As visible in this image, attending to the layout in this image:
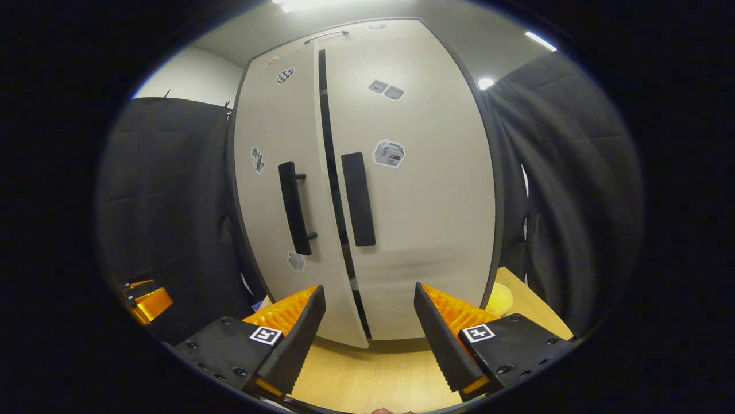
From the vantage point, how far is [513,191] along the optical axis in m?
0.845

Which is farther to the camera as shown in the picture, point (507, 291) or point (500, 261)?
point (500, 261)

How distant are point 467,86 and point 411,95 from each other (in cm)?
10.8

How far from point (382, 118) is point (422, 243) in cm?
22.1

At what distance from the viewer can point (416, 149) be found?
0.242m

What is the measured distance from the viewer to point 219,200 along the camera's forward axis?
65.7 cm

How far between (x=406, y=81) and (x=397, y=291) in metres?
0.401

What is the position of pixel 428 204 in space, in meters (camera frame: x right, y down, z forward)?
(0.088, -0.011, 0.258)

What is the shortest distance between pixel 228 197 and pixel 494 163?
3.183 ft

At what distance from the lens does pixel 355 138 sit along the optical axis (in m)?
0.248

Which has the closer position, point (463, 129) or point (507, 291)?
point (463, 129)

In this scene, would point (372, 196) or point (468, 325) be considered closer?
point (468, 325)

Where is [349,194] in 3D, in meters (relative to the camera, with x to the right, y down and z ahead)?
(-0.026, -0.027, 0.247)

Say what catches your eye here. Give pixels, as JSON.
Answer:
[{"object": "worktop", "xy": [379, 374]}]

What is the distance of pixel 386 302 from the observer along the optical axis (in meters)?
0.300

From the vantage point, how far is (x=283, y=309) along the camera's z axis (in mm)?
96

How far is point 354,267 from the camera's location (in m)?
0.290

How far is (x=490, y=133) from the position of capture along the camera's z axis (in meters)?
0.219
